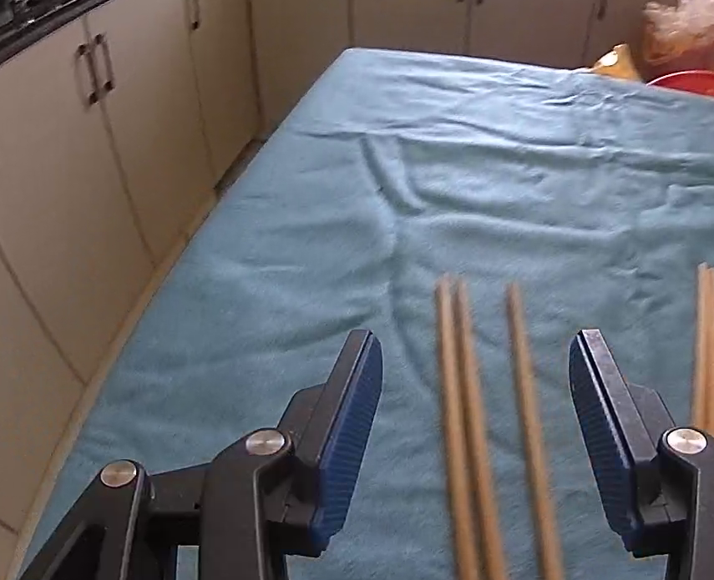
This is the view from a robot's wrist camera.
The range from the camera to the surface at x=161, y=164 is 1.262 m.
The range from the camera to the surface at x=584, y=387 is 0.100 m.
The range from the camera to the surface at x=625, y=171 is 0.399 m.
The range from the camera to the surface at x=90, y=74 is 0.908 m.
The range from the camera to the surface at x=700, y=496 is 0.059 m.
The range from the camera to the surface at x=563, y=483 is 0.221 m.
